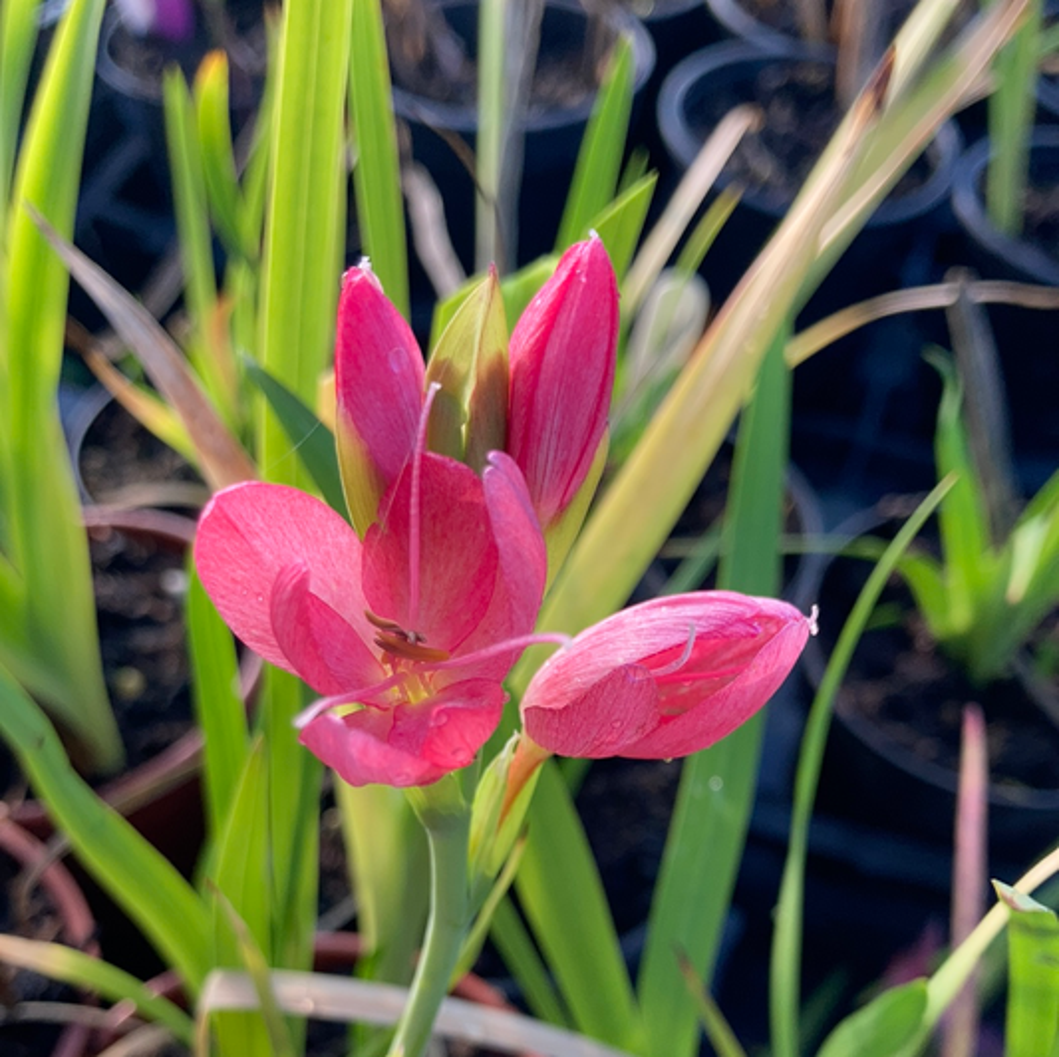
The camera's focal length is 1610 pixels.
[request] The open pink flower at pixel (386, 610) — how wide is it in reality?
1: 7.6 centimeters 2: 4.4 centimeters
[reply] 2
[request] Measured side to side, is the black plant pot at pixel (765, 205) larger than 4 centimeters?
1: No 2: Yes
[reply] 2
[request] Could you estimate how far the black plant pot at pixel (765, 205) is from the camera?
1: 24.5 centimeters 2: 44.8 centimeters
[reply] 2
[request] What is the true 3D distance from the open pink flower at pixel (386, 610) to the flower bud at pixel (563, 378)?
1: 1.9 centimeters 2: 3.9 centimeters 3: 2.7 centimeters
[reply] 2
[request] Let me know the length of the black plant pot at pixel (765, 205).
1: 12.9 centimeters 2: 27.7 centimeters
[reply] 1
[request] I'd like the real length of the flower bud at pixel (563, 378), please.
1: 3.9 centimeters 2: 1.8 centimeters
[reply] 1
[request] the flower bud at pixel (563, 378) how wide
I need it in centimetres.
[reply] 1.3 centimeters
